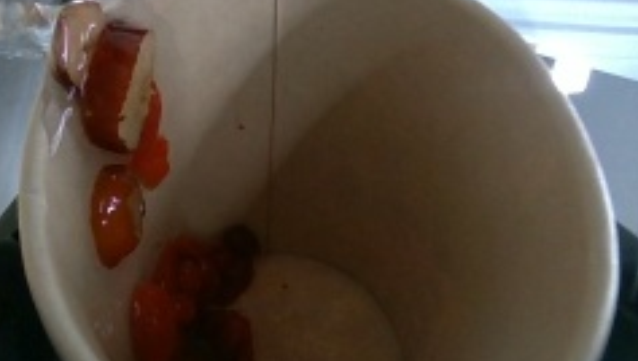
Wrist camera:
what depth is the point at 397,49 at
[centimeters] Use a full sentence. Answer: Along the camera's viewing axis, the point at 397,49 is 10.5cm out.
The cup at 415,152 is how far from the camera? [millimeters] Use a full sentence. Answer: The cup at 415,152 appears at a camera distance of 117mm.
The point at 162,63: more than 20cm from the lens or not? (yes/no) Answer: No
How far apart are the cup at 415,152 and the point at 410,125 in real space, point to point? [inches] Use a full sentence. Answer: Taking depth into account, the cup at 415,152 and the point at 410,125 are 0.2in apart.
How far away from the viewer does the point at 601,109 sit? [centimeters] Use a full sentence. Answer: The camera is separated from the point at 601,109 by 194.8cm.
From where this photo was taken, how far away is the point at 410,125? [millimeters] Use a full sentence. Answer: From where the picture was taken, the point at 410,125 is about 115mm away.
